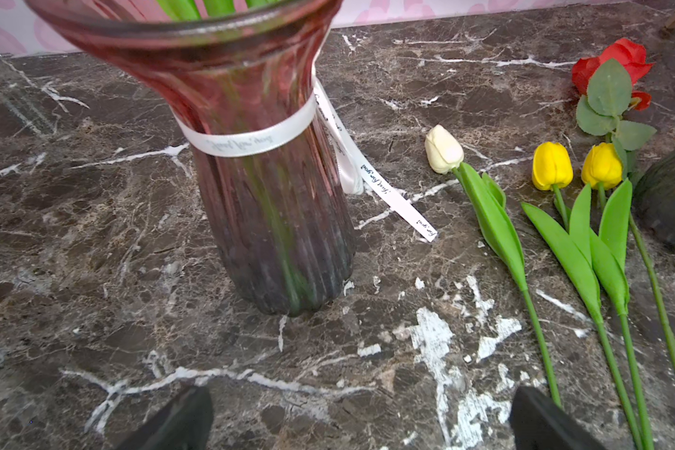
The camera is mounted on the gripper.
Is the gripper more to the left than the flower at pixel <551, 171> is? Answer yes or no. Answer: Yes
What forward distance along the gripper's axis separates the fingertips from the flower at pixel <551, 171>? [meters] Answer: 0.231 m
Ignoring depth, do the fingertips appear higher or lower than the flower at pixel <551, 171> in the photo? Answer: Lower
